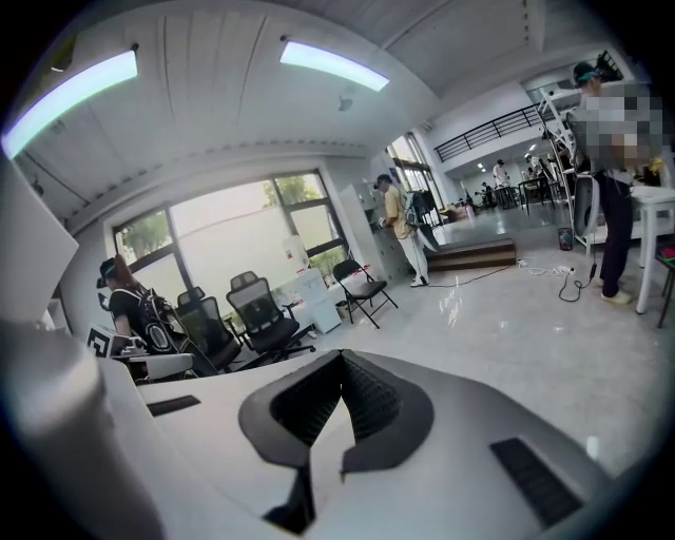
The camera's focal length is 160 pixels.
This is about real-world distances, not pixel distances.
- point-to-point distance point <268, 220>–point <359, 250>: 158 cm.
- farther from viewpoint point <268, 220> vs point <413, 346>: Point <268, 220>.
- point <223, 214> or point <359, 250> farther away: Point <359, 250>.
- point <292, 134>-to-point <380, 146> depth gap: 86 cm.
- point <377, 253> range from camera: 250 cm.
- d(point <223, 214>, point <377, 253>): 239 cm.
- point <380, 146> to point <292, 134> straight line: 182 cm.
